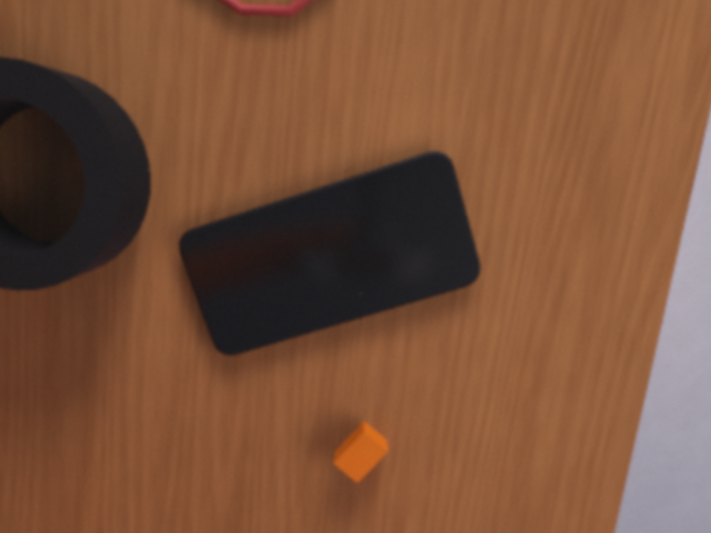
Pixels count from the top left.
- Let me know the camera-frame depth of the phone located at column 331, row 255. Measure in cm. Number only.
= 38.4
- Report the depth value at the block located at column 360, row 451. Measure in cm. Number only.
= 39.3
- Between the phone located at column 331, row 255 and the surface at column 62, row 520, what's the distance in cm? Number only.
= 24.5
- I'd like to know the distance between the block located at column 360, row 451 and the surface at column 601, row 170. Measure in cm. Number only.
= 20.5
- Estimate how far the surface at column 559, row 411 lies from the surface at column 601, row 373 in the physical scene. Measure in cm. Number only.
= 3.3
